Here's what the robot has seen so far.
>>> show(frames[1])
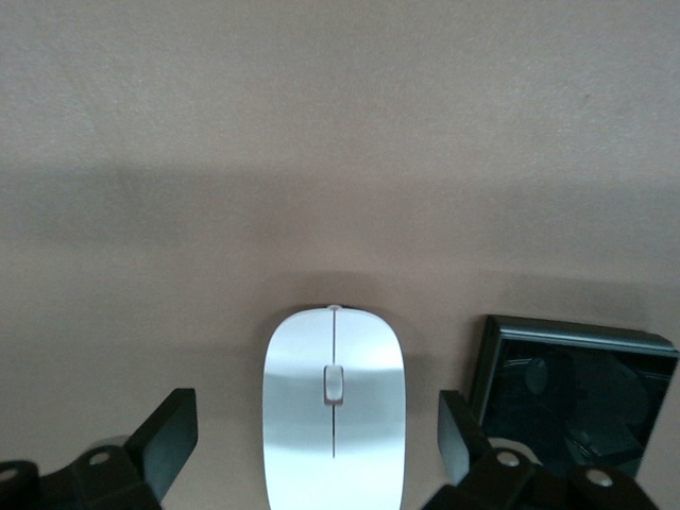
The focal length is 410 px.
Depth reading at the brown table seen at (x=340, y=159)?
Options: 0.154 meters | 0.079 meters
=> 0.154 meters
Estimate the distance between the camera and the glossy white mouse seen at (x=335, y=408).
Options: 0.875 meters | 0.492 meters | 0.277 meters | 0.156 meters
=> 0.156 meters
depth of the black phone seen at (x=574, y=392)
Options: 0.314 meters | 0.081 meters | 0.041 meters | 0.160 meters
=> 0.160 meters
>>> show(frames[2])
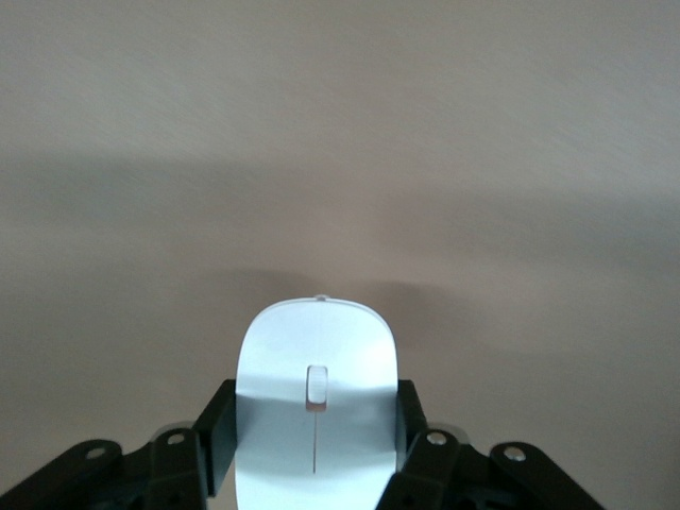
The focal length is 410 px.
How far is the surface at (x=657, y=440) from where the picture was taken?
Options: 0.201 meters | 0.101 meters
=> 0.201 meters
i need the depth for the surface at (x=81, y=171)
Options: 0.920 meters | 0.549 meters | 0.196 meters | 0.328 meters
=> 0.196 meters
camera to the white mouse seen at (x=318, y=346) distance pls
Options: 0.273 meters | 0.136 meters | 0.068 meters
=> 0.136 meters
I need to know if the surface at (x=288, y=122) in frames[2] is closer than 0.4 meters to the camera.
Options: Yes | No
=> Yes
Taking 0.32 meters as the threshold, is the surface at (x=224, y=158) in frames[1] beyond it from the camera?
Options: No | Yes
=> No
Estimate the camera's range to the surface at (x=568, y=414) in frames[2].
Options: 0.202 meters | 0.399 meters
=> 0.202 meters
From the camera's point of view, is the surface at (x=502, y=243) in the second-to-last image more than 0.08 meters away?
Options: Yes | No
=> Yes
